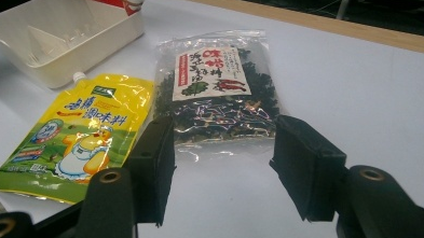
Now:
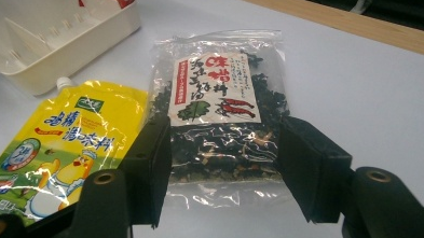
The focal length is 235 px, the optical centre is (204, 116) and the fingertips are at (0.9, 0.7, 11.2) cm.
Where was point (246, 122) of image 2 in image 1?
[239, 95]
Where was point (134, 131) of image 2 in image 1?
[144, 110]
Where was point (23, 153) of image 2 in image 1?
[48, 130]
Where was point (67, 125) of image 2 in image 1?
[85, 107]
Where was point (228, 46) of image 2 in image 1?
[220, 43]
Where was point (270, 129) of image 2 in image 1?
[259, 99]
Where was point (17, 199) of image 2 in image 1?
[47, 163]
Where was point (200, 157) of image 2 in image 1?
[202, 122]
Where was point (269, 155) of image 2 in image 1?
[259, 117]
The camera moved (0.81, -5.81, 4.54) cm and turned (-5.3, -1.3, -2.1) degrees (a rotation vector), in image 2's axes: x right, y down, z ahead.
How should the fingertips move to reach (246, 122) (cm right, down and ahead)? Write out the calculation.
Match in image 1: (239, 95)
Lens distortion: small
With the camera's turn undone = (239, 95) rotated by (5.3, 1.3, 2.1) degrees = (246, 74)
Shift in y = 74 − 122 = -48 px
Pixels from centre = 74 − 116 = -42 px
Depth = (focal length × move down − pixels from centre × move ahead) ÷ shift = (235 × (-5.81) − (-42) × 4.54) ÷ (-48) = (-1365.35 − (-190.68)) ÷ (-48) = -1174.67 ÷ (-48) = 24.5 cm
Right of the camera = (x − centre x) × depth ÷ focal length = (246 − 204) × 24.5 ÷ 235 = 4.4 cm
Down from the camera = (y − centre y) × depth ÷ focal length = (122 − 116) × 24.5 ÷ 235 = 0.6 cm
From the fingertips = (right, down, depth) − fingertips = (4.4, 0.6, 24.5) − (0.9, 0.7, 11.2) = (3.5, -0.1, 13.3) cm
Between the fingers? no
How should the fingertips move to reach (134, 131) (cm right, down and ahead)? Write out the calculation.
Match in image 1: (144, 110)
Lens distortion: small
With the camera's turn undone = (144, 110) rotated by (5.3, 1.3, 2.1) degrees = (150, 86)
Shift in y = 86 − 131 = -45 px
Pixels from centre = 86 − 116 = -30 px
Depth = (focal length × move down − pixels from centre × move ahead) ÷ shift = (235 × (-5.81) − (-30) × 4.54) ÷ (-45) = (-1365.35 − (-136.2)) ÷ (-45) = -1229.15 ÷ (-45) = 27.3 cm
Right of the camera = (x − centre x) × depth ÷ focal length = (134 − 204) × 27.3 ÷ 235 = -8.1 cm
Down from the camera = (y − centre y) × depth ÷ focal length = (131 − 116) × 27.3 ÷ 235 = 1.7 cm
From the fingertips = (right, down, depth) − fingertips = (-8.1, 1.7, 27.3) − (0.9, 0.7, 11.2) = (-9.0, 1.0, 16.1) cm
Between the fingers? no
